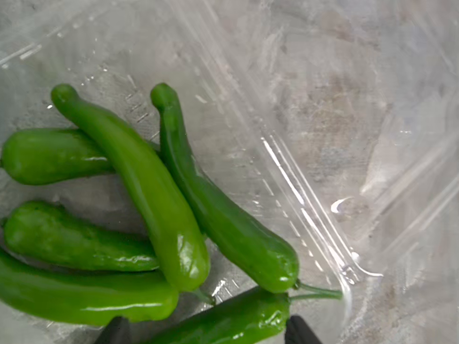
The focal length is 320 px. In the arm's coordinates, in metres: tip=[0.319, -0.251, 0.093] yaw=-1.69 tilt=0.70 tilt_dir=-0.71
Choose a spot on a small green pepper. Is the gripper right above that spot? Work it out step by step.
Small green pepper: at (50, 236)
Where the gripper would land: (164, 283)
Gap right in the picture ≈ -0.045 m
Gap up in the picture ≈ 0.020 m
Picture right, in the arm's axes = (cos(yaw), sin(yaw)) = (cos(-1.69), sin(-1.69)) = (-0.119, -0.993)
Picture up, in the arm's axes = (-sin(yaw), cos(yaw)) = (0.993, -0.119)
Move = gap right × picture right + gap up × picture up = -0.045 × (-0.119, -0.993) + 0.020 × (0.993, -0.119) = (0.025, 0.042) m
Goal = tip + move = (0.319, -0.251) + (0.025, 0.042) = (0.344, -0.209) m
Length of the move = √(0.025² + 0.042²) = 0.049 m
Lined up (within 0.02 m)? 0.049 ≥ 0.02, so no
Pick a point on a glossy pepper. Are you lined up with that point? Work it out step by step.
Glossy pepper: at (173, 228)
Where the gripper would land: (164, 283)
Gap right in the picture ≈ 0.001 m
Gap up in the picture ≈ 0.022 m
Picture right, in the arm's axes = (cos(yaw), sin(yaw)) = (cos(-1.69), sin(-1.69)) = (-0.119, -0.993)
Picture up, in the arm's axes = (-sin(yaw), cos(yaw)) = (0.993, -0.119)
Move = gap right × picture right + gap up × picture up = 0.001 × (-0.119, -0.993) + 0.022 × (0.993, -0.119) = (0.022, -0.004) m
Goal = tip + move = (0.319, -0.251) + (0.022, -0.004) = (0.341, -0.255) m
Length of the move = √(0.022² + (-0.004)²) = 0.022 m
Lined up (within 0.02 m)? 0.022 ≥ 0.02, so no
